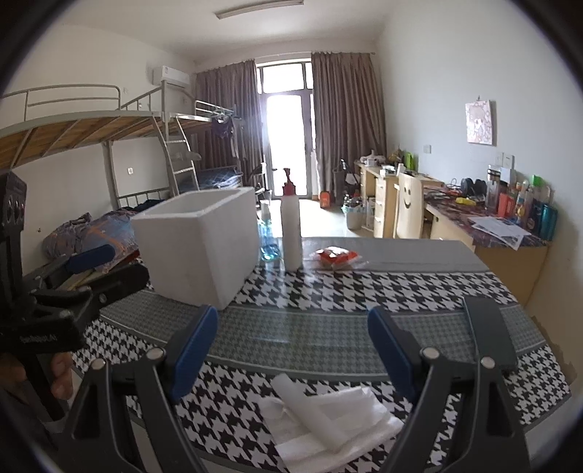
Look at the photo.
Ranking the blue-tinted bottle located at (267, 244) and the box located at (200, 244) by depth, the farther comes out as the blue-tinted bottle.
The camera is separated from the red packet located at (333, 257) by 43.6cm.
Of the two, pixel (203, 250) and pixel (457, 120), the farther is pixel (457, 120).
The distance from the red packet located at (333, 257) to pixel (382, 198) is 160.6cm.
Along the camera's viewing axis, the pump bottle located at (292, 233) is 40.7cm out.
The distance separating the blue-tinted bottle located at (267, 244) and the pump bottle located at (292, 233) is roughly 8.3cm.
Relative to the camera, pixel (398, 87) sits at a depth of 213.6cm.
